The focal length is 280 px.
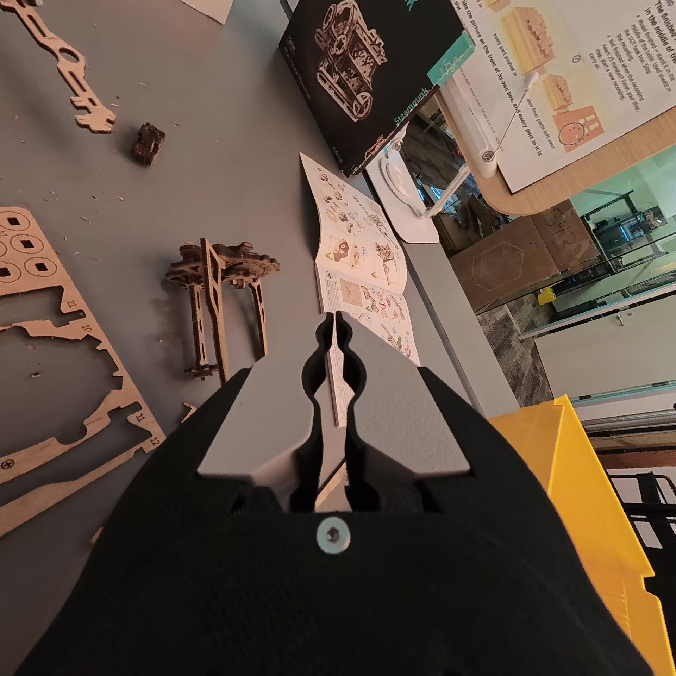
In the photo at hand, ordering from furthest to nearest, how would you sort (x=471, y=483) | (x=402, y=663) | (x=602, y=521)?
(x=602, y=521) > (x=471, y=483) > (x=402, y=663)

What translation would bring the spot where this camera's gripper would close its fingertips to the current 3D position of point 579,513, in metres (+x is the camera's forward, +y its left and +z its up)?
(0.189, -0.292, -0.225)

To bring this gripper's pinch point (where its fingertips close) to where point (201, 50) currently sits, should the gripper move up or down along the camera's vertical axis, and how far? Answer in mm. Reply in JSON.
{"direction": "up", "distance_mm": 261}

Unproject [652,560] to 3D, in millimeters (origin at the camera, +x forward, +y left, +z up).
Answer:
(1541, -1707, -1208)

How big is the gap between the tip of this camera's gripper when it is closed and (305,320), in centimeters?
8.9

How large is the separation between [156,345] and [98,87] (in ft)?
0.60

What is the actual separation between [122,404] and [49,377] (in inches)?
1.19

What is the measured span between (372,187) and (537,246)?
2.42 m

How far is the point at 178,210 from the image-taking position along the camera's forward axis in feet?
0.64

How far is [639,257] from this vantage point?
12.656ft

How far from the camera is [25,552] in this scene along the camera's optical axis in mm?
105

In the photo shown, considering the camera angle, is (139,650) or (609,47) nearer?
(139,650)

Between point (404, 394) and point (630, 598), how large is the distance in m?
0.43

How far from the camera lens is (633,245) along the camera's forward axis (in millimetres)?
3937

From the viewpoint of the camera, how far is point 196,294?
16.6 centimetres

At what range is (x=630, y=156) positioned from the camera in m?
0.28

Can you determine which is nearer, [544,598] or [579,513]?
[544,598]

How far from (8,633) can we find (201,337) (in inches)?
4.94

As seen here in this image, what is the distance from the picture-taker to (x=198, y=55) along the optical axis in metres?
0.27

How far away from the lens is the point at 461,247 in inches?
109.44

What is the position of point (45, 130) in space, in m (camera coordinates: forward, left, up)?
(0.158, 0.163, 0.116)

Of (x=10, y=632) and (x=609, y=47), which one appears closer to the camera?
(x=10, y=632)

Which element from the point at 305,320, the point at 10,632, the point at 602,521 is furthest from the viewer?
the point at 602,521

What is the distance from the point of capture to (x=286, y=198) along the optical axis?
0.28m

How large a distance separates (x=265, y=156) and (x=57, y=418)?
0.27 metres

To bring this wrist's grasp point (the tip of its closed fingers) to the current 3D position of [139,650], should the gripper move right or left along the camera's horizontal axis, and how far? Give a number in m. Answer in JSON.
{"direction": "left", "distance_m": 0.025}

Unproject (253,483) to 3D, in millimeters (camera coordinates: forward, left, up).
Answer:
(63, 19, -32)
